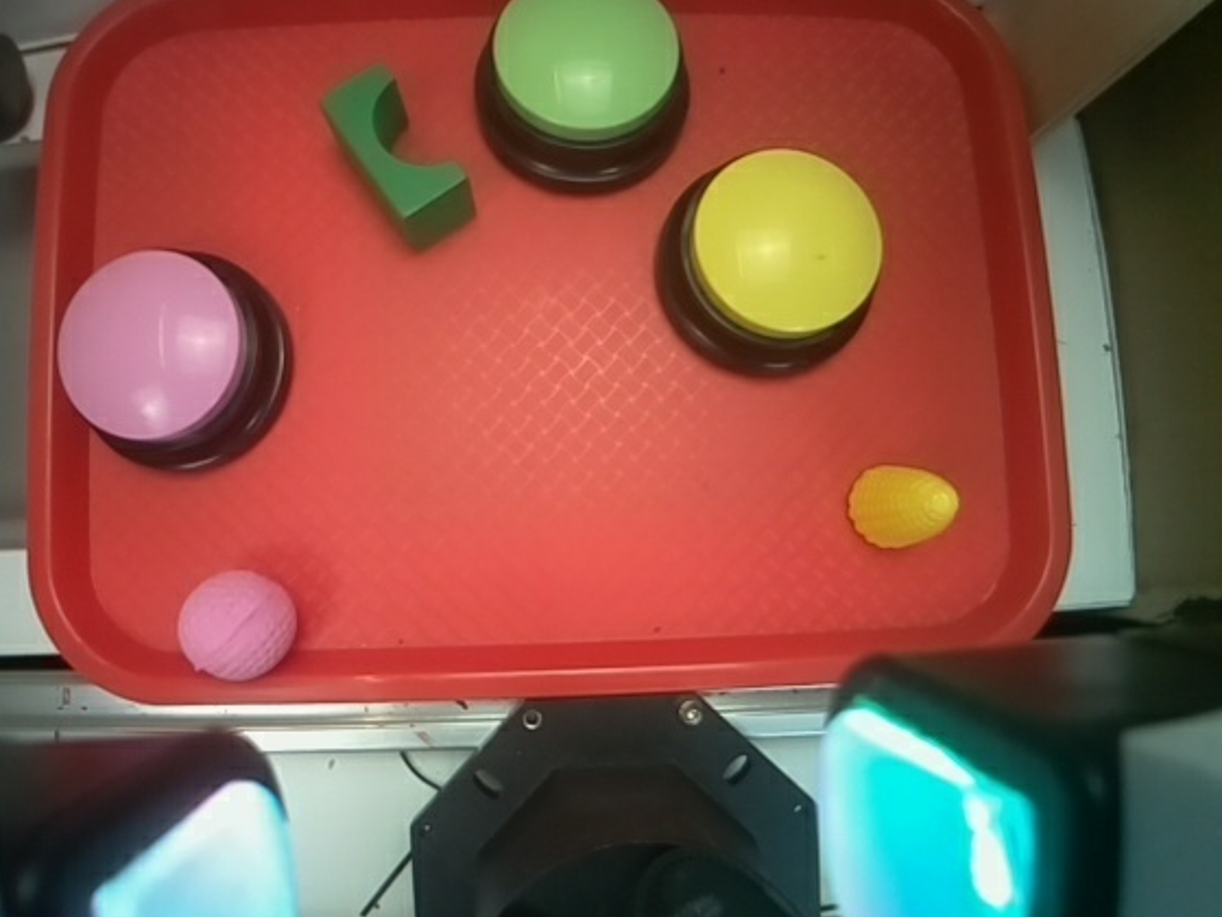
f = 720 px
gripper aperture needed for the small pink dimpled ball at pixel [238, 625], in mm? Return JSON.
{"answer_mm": 43}
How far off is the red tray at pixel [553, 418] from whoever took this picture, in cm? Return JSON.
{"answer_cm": 31.5}
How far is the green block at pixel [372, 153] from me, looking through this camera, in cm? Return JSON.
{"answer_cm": 28.9}
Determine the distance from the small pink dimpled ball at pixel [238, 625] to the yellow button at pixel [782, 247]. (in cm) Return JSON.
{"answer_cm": 25.5}
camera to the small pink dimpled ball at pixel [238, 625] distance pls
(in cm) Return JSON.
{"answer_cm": 26.4}
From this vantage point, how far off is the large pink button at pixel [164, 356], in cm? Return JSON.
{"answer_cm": 26.6}
